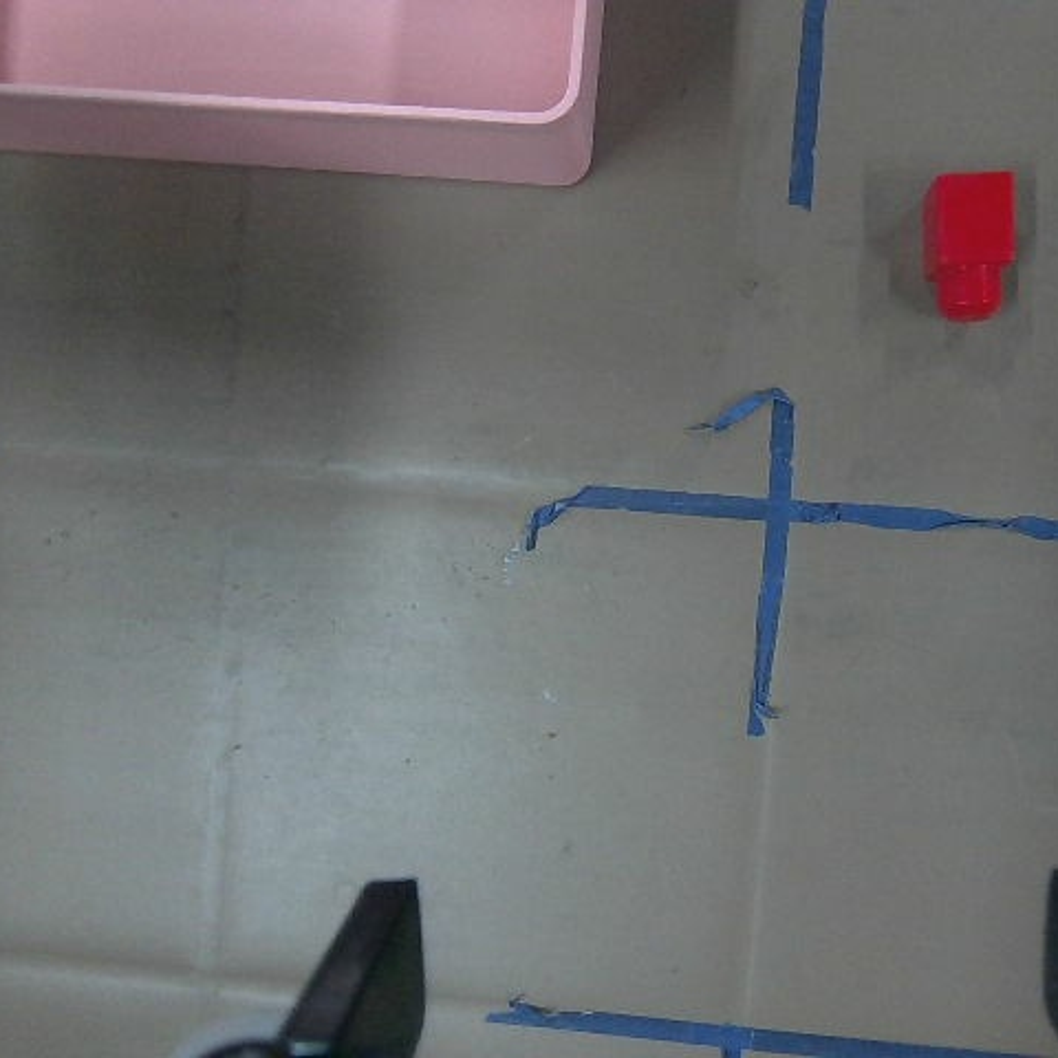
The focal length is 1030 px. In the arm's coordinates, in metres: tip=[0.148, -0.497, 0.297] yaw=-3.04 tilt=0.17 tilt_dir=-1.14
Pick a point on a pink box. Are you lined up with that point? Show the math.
Pink box: at (474, 89)
Spot straight below the gripper: (720, 688)
Gap right in the picture ≈ -0.102 m
Gap up in the picture ≈ 0.272 m
Picture right, in the arm's axes = (cos(yaw), sin(yaw)) = (cos(-3.04), sin(-3.04)) = (-0.995, -0.101)
Picture up, in the arm's axes = (-sin(yaw), cos(yaw)) = (0.101, -0.995)
Move = gap right × picture right + gap up × picture up = -0.102 × (-0.995, -0.101) + 0.272 × (0.101, -0.995) = (0.129, -0.260) m
Target = tip + move = (0.148, -0.497) + (0.129, -0.260) = (0.277, -0.757) m
Length of the move = √(0.129² + (-0.260)²) = 0.290 m
Lined up (within 0.02 m)? 0.290 ≥ 0.02, so no
